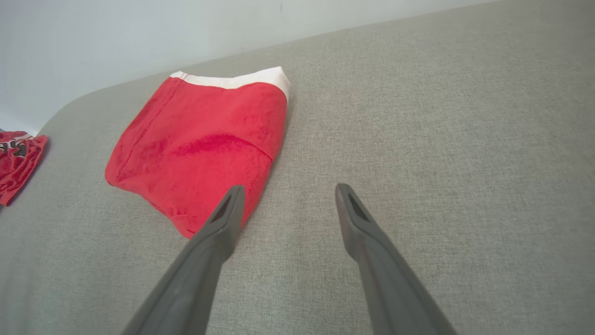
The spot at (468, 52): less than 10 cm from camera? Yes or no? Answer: no
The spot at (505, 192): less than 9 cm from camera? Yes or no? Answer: no
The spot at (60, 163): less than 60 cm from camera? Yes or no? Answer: yes
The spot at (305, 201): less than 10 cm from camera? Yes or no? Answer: no
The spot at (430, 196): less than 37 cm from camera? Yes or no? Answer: yes
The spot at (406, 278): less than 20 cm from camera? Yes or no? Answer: yes
